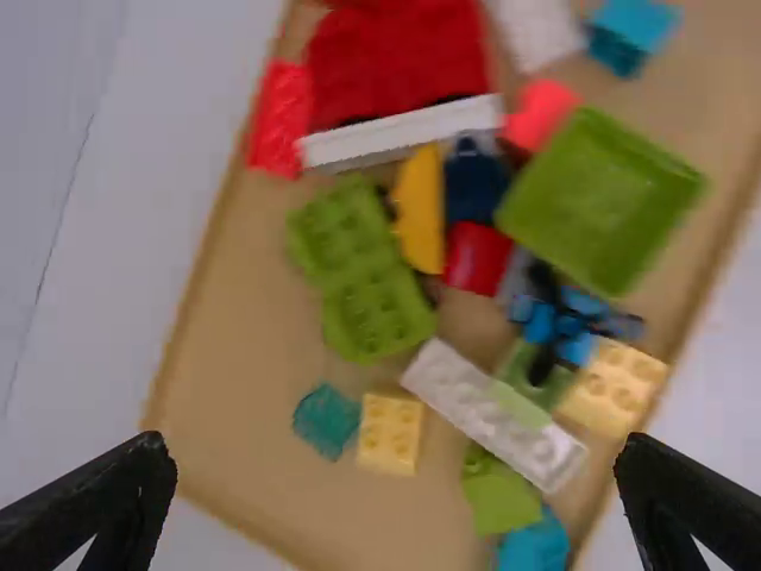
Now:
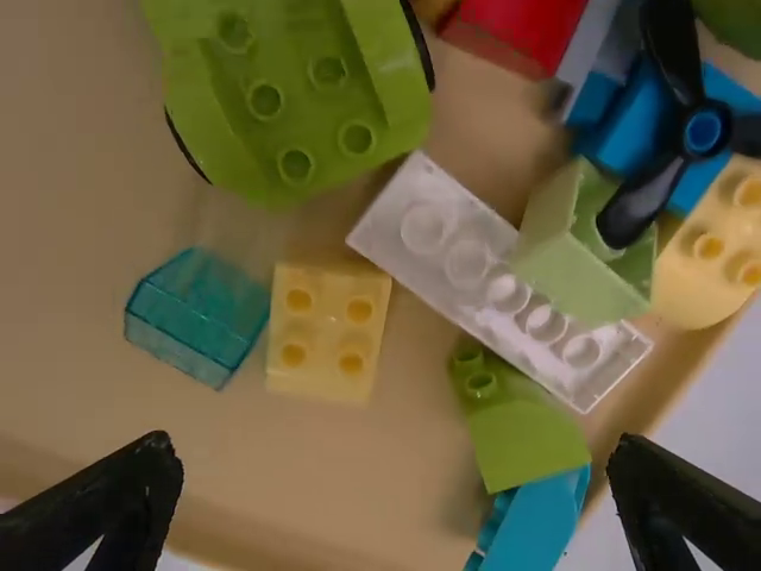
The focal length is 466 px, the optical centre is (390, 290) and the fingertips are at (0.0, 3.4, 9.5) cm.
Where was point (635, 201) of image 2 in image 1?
[545, 361]
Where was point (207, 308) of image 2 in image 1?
[331, 415]
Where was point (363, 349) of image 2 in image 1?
[407, 441]
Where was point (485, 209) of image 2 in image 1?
[471, 366]
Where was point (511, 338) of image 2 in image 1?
[498, 441]
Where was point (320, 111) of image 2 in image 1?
[383, 321]
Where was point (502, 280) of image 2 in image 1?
[485, 405]
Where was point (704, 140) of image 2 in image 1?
[573, 328]
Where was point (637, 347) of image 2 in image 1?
[581, 452]
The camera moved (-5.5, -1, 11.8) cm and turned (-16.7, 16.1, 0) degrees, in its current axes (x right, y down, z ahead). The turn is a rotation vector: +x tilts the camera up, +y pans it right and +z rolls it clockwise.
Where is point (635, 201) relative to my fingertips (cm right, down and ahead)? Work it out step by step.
Same point in image 1: (545, 361)
Lens distortion: small
Corrected for the turn = (545, 361) rotated by (16.7, -16.1, 0) degrees = (408, 223)
Disparity in x = 408 − 635 = -227 px
Pixels from centre = 408 − 390 = 18 px
Depth = (focal length × move right − pixels from centre × move ahead) ÷ disparity = (466 × (-5.5) − 18 × 11.8) ÷ (-227) = (-2563 − 212.4) ÷ (-227) = -2775.4 ÷ (-227) = 12.2 cm
Right of the camera = (x − centre x) × depth ÷ focal length = (635 − 390) × 12.2 ÷ 466 = 6.4 cm
Down from the camera = (y − centre y) × depth ÷ focal length = (201 − 290) × 12.2 ÷ 466 = -2.3 cm
From the fingertips = (right, down, depth) − fingertips = (6.4, -2.3, 12.2) − (0.0, 3.4, 9.5) = (6.4, -5.7, 2.7) cm
Would closing now pinch that exact spot? no
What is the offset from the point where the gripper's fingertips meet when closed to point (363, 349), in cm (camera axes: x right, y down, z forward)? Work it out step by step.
Same point in image 1: (407, 441)
Lens distortion: small
Corrected for the turn = (407, 441) rotated by (16.7, -16.1, 0) degrees = (275, 302)
Disparity in x = 275 − 363 = -88 px
Pixels from centre = 275 − 390 = -115 px
Depth = (focal length × move right − pixels from centre × move ahead) ÷ disparity = (466 × (-5.5) − (-115) × 11.8) ÷ (-88) = (-2563 − (-1357)) ÷ (-88) = -1206 ÷ (-88) = 13.7 cm
Right of the camera = (x − centre x) × depth ÷ focal length = (363 − 390) × 13.7 ÷ 466 = -0.8 cm
Down from the camera = (y − centre y) × depth ÷ focal length = (349 − 290) × 13.7 ÷ 466 = 1.7 cm
From the fingertips = (right, down, depth) − fingertips = (-0.8, 1.7, 13.7) − (0.0, 3.4, 9.5) = (-0.8, -1.7, 4.2) cm
Would closing now pinch that exact spot? no
